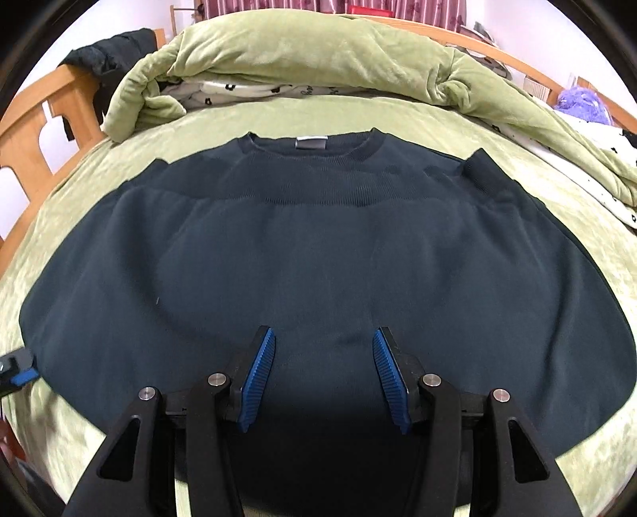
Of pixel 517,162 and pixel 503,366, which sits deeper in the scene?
pixel 517,162
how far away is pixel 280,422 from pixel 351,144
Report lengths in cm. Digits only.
28.5
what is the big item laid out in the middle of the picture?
a dark sweatshirt
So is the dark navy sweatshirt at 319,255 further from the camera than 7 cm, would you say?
yep
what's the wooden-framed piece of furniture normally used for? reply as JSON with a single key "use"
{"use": "sleeping or resting on"}
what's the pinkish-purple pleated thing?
It's a curtain hanging in the background.
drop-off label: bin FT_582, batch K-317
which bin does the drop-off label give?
The label gives bin FT_582.
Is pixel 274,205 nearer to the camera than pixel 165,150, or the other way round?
pixel 274,205
